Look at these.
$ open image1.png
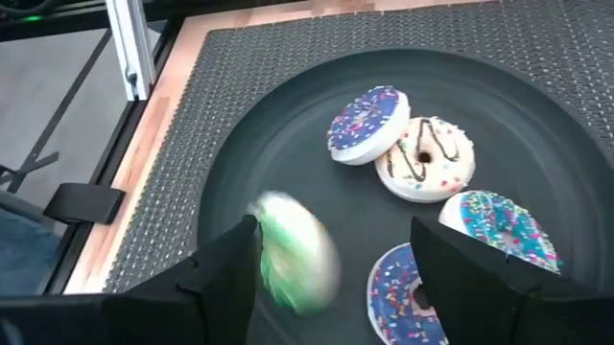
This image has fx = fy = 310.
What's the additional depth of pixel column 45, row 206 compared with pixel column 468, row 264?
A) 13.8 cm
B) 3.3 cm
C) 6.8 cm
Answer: A
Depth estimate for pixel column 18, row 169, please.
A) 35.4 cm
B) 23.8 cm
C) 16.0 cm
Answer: B
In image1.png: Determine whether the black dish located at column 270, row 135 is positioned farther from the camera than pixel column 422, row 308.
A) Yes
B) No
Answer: A
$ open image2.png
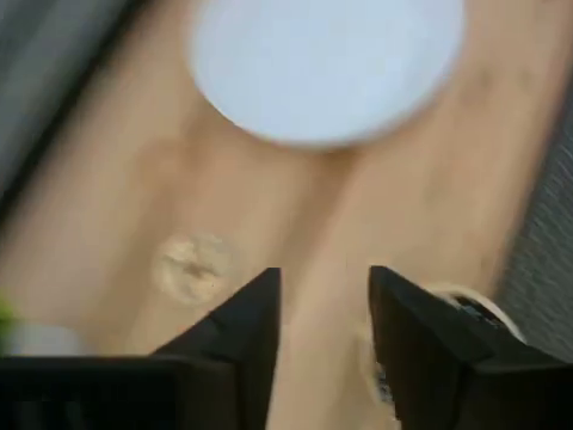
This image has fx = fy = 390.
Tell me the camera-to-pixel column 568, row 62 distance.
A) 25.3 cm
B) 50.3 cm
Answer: A
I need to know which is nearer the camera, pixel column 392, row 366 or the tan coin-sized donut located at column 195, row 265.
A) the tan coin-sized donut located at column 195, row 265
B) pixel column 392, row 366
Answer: B
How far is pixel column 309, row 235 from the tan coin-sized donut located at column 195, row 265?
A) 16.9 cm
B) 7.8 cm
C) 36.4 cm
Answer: B
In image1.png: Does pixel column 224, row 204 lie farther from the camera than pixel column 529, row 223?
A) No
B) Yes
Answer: B
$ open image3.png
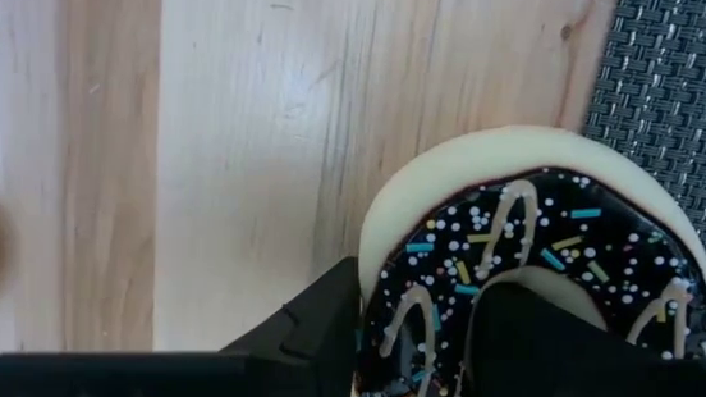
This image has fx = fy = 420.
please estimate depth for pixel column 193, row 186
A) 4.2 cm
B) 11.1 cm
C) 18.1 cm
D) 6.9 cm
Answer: B
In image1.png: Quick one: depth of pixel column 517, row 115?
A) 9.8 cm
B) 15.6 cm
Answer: B
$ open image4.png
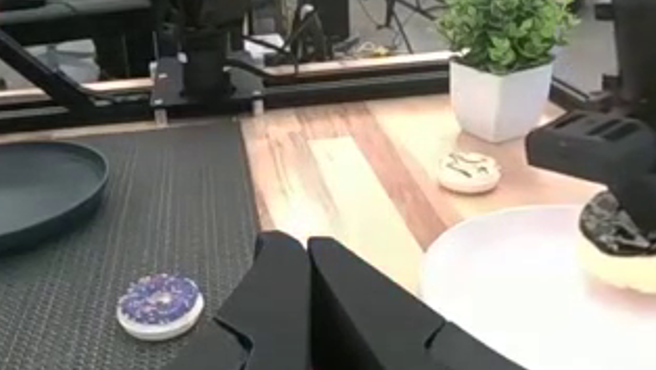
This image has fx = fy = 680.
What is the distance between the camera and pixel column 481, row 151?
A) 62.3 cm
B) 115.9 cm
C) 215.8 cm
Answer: A
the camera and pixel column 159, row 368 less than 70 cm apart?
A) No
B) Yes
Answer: B
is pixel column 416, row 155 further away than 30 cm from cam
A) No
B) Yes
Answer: B
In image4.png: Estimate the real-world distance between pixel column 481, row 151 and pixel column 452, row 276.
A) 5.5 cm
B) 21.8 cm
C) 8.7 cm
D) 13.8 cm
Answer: B
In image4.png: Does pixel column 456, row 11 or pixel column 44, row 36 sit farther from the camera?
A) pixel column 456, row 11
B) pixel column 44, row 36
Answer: B
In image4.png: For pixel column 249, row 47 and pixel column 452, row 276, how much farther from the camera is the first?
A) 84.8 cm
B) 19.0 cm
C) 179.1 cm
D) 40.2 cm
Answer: D
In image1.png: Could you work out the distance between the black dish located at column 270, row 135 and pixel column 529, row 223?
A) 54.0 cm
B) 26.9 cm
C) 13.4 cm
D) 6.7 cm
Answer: C
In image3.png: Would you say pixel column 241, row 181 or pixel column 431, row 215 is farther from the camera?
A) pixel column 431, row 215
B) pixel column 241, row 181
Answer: B
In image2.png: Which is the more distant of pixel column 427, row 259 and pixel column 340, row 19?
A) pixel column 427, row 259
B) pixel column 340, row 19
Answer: B
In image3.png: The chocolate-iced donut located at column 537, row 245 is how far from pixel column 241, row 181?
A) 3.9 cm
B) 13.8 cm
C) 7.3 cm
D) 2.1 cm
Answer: C
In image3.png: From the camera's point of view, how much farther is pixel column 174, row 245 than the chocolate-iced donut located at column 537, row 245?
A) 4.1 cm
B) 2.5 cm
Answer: A
